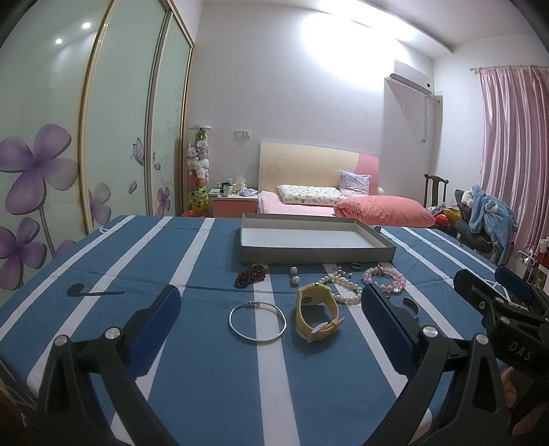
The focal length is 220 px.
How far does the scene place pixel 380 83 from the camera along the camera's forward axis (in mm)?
2107

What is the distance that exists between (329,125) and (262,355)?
247.9cm

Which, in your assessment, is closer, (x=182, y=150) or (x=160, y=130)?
(x=160, y=130)

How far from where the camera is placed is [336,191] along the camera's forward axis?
2.223m

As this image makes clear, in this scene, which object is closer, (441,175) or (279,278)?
(279,278)

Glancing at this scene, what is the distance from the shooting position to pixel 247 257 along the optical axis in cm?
36.9

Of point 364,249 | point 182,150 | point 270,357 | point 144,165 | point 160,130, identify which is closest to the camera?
point 270,357

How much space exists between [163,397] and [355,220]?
588 mm

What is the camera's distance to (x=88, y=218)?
69.4 cm

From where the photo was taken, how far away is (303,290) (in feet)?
0.853

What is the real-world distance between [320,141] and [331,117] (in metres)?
0.327

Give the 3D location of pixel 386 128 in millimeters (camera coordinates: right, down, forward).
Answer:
(1410, -1201, 2301)

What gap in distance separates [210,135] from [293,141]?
904 mm

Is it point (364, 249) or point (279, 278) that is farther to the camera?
point (364, 249)

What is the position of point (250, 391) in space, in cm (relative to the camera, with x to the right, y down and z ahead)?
(-2.2, 15.3, 15.3)

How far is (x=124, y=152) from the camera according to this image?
3.403 ft

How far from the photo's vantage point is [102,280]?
264 mm

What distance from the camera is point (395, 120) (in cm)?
228.2

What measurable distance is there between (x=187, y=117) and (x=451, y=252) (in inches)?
97.03

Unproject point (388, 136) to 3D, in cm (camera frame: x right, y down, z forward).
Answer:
(143.9, -109.5, 233.9)

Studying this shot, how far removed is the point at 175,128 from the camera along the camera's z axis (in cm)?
186.8

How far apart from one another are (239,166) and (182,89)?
1088 mm

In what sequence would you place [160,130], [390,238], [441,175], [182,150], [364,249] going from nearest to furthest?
[364,249] → [390,238] → [160,130] → [182,150] → [441,175]
